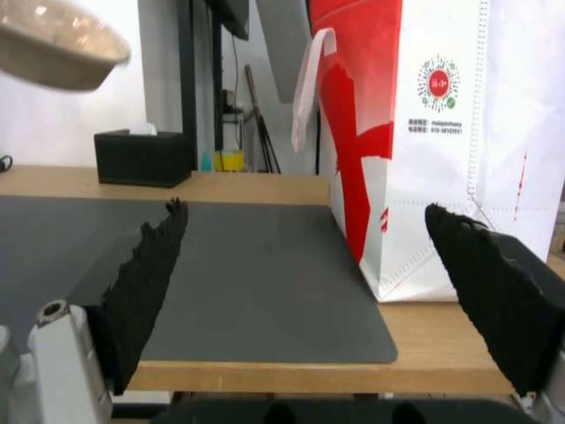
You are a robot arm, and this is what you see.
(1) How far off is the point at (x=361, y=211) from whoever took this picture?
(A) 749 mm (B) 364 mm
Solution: B
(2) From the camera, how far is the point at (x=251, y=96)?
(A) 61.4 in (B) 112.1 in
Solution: B
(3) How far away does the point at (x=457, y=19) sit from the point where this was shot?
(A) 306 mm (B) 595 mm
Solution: A
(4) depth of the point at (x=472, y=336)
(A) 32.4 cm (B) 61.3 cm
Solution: A
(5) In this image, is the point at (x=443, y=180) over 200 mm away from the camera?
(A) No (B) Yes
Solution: B
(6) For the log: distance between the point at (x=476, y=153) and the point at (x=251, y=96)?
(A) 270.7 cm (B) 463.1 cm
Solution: A
